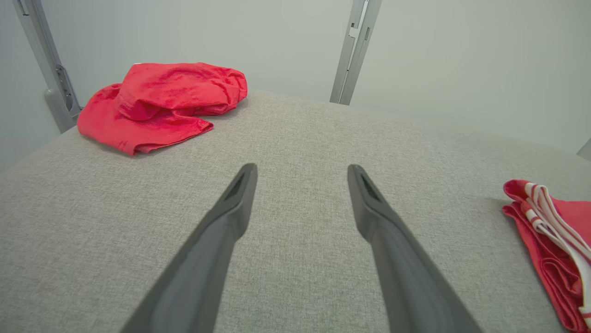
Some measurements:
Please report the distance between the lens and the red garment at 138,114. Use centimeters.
I'd say 28.6 cm.
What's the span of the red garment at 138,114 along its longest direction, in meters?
I'd say 0.249 m.
